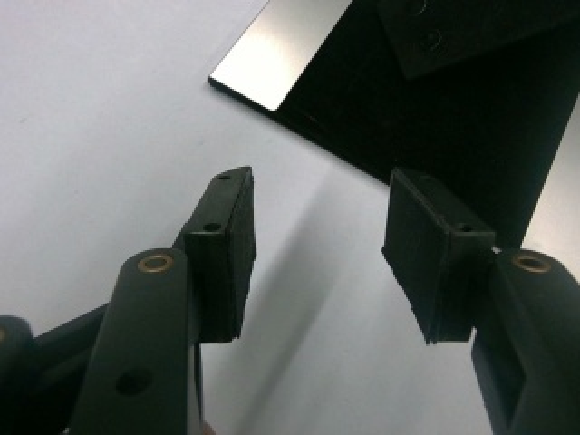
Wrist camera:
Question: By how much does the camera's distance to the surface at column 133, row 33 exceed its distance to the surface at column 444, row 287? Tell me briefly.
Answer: Roughly 78 mm farther from the camera.

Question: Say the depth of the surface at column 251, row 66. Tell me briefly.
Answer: 158 mm or so.

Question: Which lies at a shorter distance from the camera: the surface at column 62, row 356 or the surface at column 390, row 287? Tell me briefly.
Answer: The surface at column 62, row 356, it seems.

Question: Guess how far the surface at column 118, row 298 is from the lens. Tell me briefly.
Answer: 66 mm.

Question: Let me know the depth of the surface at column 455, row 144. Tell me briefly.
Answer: Depth: 156 mm.

